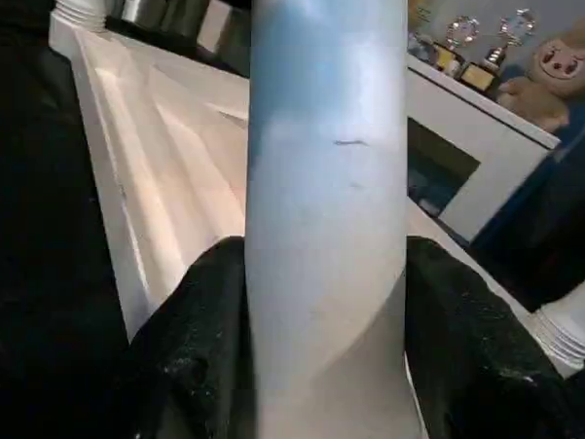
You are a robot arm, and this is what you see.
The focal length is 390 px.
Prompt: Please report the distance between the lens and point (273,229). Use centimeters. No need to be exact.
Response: 9 centimeters

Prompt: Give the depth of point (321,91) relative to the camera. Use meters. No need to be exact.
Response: 0.09 meters

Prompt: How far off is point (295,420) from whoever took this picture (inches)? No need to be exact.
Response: 3 inches

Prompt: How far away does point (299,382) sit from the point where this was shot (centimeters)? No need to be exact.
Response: 8 centimeters

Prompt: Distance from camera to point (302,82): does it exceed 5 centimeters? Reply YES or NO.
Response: YES

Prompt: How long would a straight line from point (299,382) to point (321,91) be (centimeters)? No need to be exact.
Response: 6 centimeters

